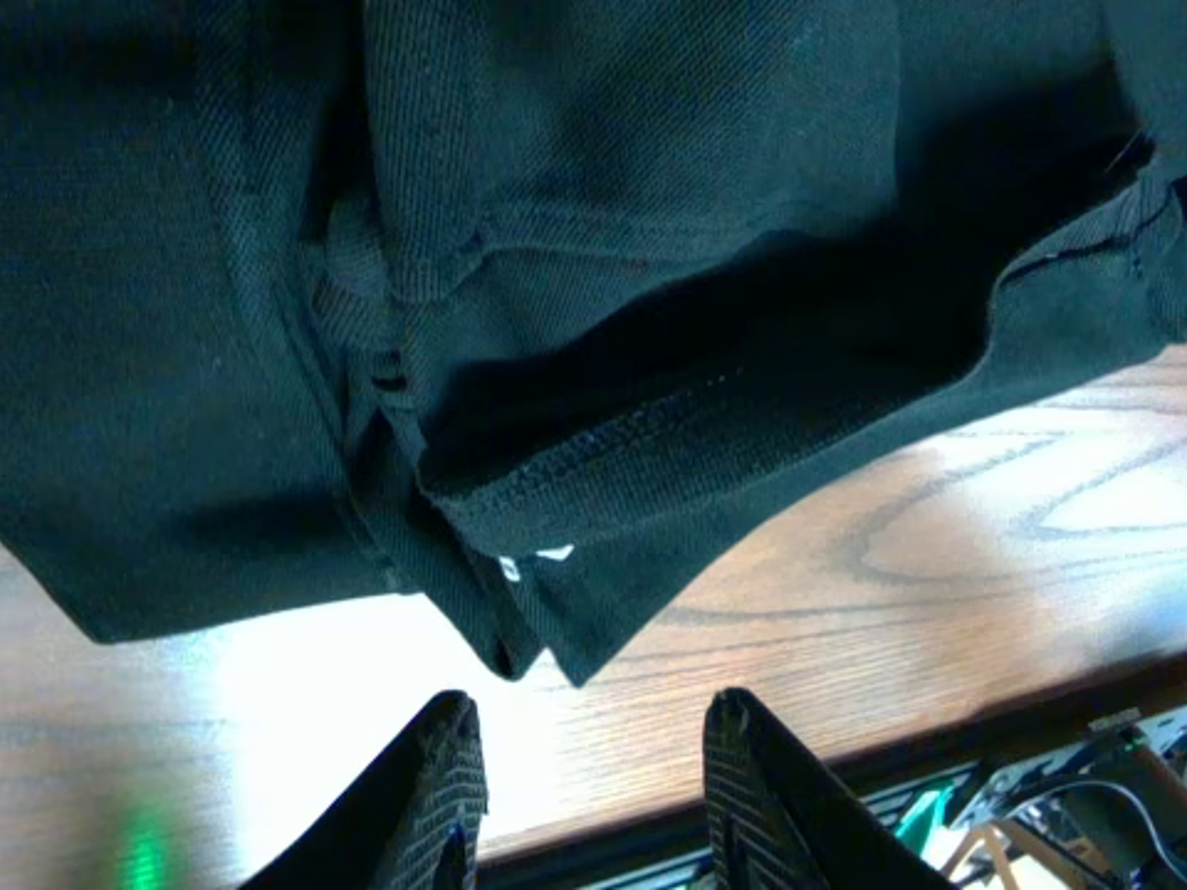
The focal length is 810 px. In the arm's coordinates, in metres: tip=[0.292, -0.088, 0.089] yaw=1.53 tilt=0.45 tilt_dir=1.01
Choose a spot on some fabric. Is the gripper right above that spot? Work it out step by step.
Fabric: at (394, 295)
Where the gripper would land: (437, 392)
Error right in the picture ≈ -0.005 m
Error up in the picture ≈ 0.021 m
Picture right, in the arm's axes = (cos(yaw), sin(yaw)) = (cos(1.53), sin(1.53)) = (0.041, 0.999)
Picture up, in the arm's axes = (-sin(yaw), cos(yaw)) = (-0.999, 0.041)
Move = error right × picture right + error up × picture up = -0.005 × (0.041, 0.999) + 0.021 × (-0.999, 0.041) = (-0.021, -0.004) m
New position = tip + move = (0.292, -0.088) + (-0.021, -0.004) = (0.271, -0.092) m
Length of the move = √((-0.021)² + (-0.004)²) = 0.021 m
Lined up (within 0.02 m)? 0.021 ≥ 0.02, so no
